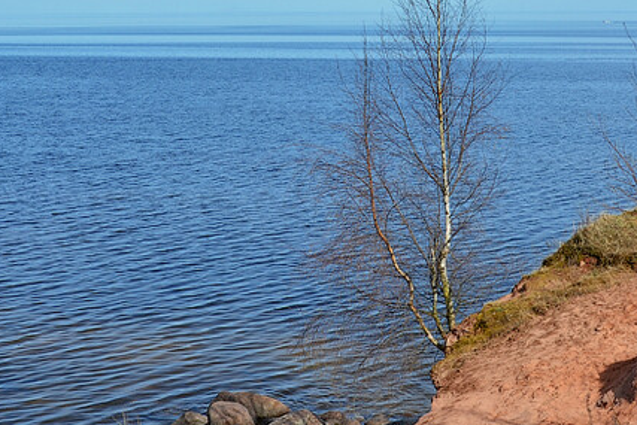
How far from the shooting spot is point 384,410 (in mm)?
18794

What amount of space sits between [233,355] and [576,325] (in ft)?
27.0

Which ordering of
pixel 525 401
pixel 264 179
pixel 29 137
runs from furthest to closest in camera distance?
pixel 29 137 > pixel 264 179 > pixel 525 401

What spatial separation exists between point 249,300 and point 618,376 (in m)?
12.7

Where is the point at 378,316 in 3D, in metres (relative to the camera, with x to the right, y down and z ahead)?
(1.31, 2.27, 20.19)

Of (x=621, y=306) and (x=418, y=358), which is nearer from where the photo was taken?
(x=621, y=306)

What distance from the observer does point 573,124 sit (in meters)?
55.4

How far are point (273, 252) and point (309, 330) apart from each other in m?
7.13

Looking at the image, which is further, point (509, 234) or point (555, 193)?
point (555, 193)

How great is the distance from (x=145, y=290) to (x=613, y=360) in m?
14.8

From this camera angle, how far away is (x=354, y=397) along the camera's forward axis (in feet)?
63.9

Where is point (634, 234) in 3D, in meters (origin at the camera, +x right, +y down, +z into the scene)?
(6.84, 0.49, 19.56)

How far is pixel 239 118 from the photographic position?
6670 cm

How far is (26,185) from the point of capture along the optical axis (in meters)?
41.3

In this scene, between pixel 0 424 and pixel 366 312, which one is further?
pixel 366 312

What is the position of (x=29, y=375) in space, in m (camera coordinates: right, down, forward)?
(-6.16, 3.47, 20.52)

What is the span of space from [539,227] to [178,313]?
1243 centimetres

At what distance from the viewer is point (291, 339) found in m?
22.3

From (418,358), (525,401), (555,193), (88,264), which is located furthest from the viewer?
(555,193)

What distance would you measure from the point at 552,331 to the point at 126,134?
45320 millimetres

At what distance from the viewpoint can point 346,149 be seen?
50.1 m

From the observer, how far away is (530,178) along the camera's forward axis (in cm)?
3801

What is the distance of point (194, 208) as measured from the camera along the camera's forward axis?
35919 mm
